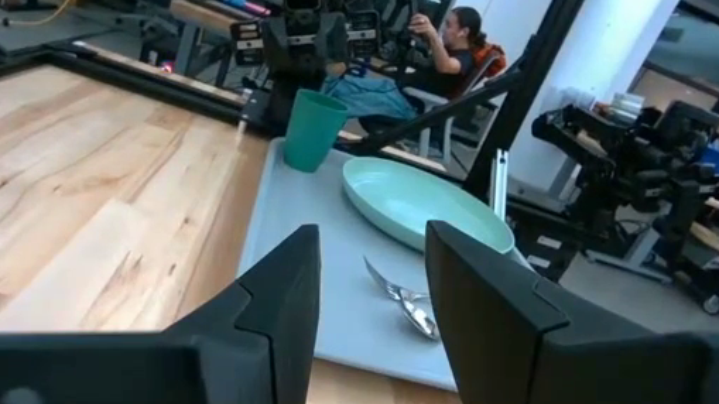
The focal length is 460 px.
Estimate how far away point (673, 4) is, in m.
4.218
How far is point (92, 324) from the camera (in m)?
0.294
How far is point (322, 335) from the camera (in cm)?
36.0
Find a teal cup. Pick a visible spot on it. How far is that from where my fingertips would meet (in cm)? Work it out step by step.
Where the fingertips would meet: pixel (372, 243), depth ~ 11.0 cm
Teal cup: pixel (319, 113), depth ~ 61.8 cm
Ahead = object depth - fingertip depth = 61.8 - 11.0 = 50.8 cm
Right of the fingertips ~ -2.3 cm
Down from the fingertips ~ -8.5 cm
Total distance = sqrt(ahead**2 + right**2 + down**2) = sqrt(50.8**2 + (-2.3)**2 + (-8.5)**2) = 51.6 cm
